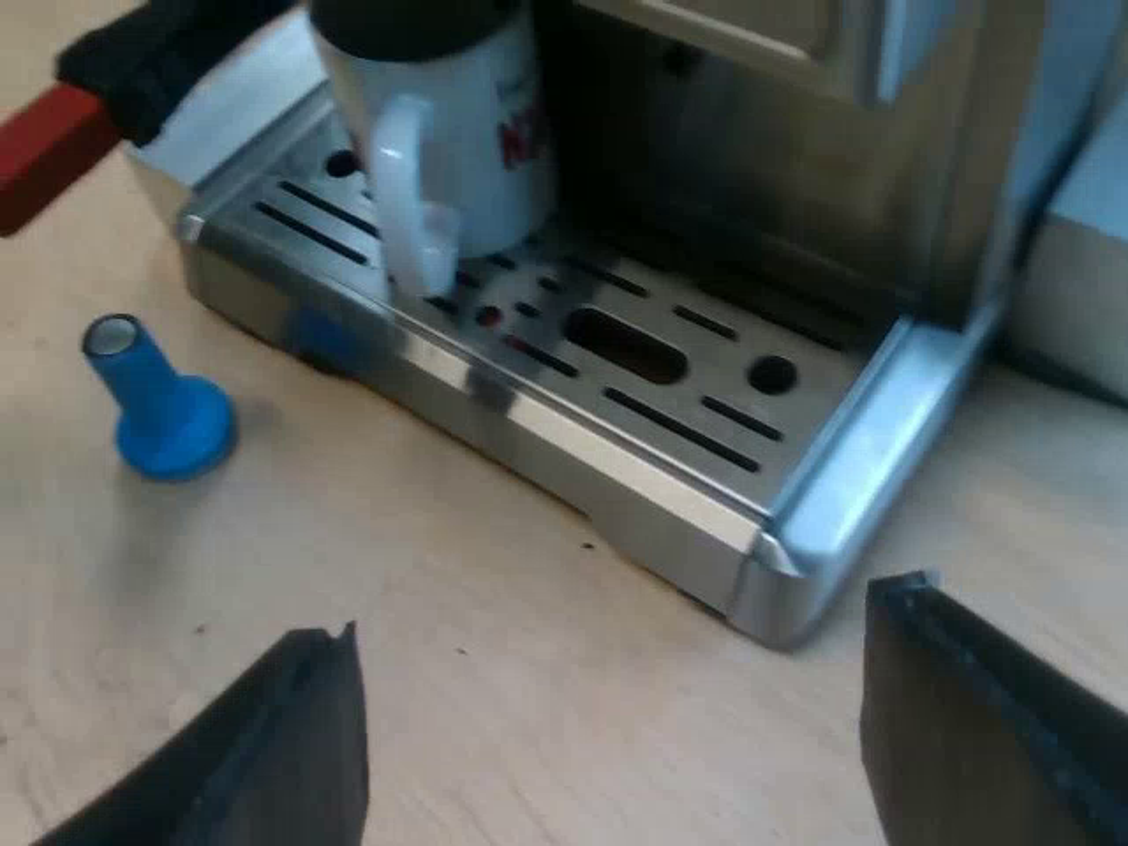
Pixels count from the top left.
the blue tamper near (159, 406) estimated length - 7.2 cm
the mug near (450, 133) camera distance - 39.2 cm
